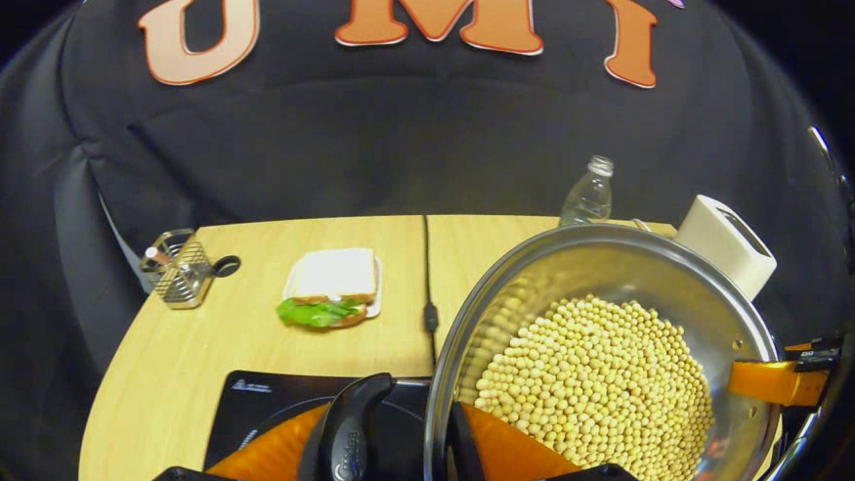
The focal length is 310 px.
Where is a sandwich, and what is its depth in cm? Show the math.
Location: (331, 286)
Opposite edges: (285, 288), (376, 288)
Size in the image = 376 − 285 = 91 px
Real size ≈ 11.7 cm
Depth = focal length × real size ÷ size in the image = 310 × 11.7 ÷ 91 = 39.9 cm
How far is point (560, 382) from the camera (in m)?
0.17
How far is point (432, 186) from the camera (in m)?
0.56
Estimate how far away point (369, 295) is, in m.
0.37
